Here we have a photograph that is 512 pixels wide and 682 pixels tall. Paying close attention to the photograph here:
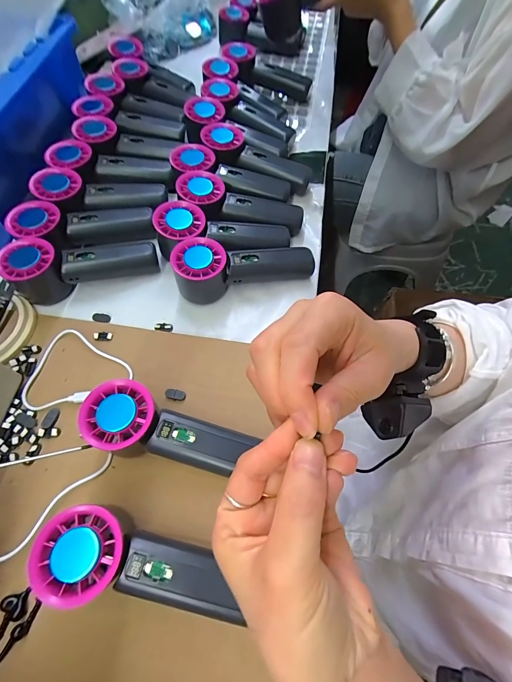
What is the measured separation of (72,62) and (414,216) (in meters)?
0.653

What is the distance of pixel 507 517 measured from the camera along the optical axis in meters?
0.197

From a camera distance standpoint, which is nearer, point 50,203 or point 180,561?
point 180,561

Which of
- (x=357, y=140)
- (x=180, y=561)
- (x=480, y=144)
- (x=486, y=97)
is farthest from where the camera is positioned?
(x=357, y=140)

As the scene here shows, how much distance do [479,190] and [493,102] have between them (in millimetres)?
192

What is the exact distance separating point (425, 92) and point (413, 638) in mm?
652

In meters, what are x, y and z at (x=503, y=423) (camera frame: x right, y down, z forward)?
(0.173, 0.058, 0.225)

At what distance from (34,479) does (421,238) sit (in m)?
0.793

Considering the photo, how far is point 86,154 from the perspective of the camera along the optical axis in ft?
1.369

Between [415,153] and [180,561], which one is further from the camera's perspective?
[415,153]

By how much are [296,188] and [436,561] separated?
17.03 inches

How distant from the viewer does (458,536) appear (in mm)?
219

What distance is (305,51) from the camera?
0.625 metres

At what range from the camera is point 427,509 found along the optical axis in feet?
0.887

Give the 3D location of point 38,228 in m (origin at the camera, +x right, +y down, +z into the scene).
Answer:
(-0.242, -0.125, 0.359)

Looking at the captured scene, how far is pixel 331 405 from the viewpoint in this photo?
141 mm

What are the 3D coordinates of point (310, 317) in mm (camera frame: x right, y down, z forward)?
(27, -12, 161)

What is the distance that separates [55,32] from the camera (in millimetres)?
461

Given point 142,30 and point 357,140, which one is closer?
point 142,30

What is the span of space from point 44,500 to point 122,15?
85.6 centimetres

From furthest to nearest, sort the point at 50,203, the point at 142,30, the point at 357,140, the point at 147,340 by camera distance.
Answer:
the point at 357,140, the point at 142,30, the point at 50,203, the point at 147,340

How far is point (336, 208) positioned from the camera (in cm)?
69.8

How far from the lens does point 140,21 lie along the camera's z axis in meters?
0.592
